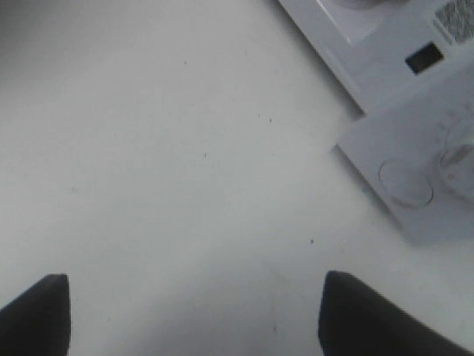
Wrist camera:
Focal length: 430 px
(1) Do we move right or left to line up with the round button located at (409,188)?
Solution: Right, as far as I can tell.
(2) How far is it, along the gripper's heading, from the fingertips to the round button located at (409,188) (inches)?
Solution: It's 5.6 in.
